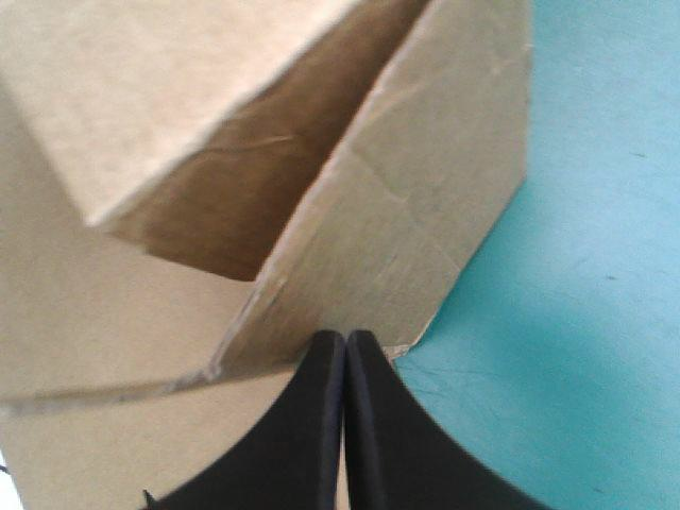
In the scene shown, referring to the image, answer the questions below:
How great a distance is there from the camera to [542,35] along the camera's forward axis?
0.254 m

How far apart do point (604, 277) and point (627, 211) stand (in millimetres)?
31

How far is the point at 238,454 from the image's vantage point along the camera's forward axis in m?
0.072

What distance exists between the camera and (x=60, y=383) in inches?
14.06

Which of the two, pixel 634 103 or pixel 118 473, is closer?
pixel 634 103

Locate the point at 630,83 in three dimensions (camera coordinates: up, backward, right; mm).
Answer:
(66, -238, 131)

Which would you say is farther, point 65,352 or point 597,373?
point 65,352

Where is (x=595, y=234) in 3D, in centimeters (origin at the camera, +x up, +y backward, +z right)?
(-0.2, -23.7, 11.5)

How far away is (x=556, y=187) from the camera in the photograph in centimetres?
24.5

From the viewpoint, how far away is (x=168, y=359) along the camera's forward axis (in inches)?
12.77

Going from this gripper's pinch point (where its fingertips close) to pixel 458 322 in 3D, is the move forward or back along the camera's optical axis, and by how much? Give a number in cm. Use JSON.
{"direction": "forward", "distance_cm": 13.2}

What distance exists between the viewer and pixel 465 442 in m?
0.247

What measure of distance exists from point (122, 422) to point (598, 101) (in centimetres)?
32.4

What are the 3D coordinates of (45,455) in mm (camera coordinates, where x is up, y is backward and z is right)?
(-150, -353, -196)

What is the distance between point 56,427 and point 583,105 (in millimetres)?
371

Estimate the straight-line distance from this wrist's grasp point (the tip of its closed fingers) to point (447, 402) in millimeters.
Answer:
148

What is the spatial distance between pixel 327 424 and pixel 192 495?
25 millimetres

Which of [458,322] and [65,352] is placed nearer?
[458,322]

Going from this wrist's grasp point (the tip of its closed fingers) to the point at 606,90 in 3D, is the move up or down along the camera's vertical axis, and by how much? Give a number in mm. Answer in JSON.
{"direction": "up", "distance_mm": 96}

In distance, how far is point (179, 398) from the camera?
1.037 feet

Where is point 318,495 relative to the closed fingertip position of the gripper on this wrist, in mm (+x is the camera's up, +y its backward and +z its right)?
(1, 61, -4)

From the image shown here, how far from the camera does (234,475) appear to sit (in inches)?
2.60

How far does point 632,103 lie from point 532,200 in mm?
59

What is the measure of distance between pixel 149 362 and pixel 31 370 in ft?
0.337

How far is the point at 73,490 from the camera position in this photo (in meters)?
0.341
